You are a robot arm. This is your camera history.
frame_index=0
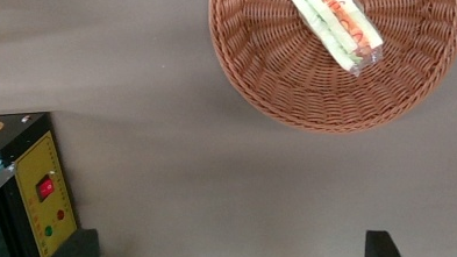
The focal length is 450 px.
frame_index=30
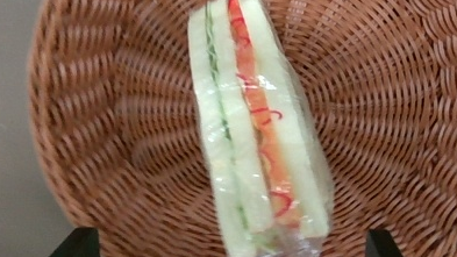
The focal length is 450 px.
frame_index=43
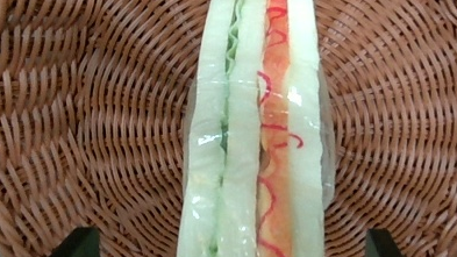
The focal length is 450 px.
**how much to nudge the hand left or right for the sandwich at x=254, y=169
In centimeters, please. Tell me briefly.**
0.7 cm right to line up with the sandwich at x=254, y=169.

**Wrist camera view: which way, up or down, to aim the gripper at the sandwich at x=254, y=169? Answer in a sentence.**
Shift up.

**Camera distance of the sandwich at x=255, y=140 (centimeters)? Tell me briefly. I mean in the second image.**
Looks like 22.1 cm.

